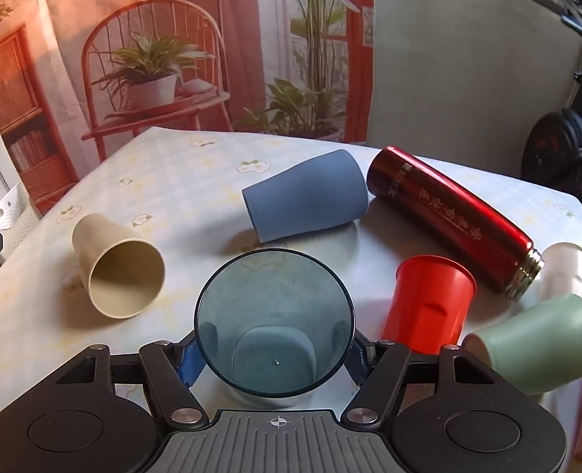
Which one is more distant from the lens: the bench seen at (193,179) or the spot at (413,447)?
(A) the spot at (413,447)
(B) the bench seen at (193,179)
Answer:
B
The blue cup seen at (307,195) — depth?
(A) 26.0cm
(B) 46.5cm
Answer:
A
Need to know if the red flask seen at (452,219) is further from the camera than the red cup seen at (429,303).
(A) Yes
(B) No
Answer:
A
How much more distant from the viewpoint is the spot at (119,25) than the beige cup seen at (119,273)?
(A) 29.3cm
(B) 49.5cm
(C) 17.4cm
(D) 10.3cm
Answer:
A
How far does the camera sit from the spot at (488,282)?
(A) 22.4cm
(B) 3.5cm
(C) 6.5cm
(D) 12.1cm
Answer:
A
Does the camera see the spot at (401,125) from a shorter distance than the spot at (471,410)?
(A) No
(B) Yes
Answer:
A
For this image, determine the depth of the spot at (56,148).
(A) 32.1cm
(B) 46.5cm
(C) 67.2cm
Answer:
C
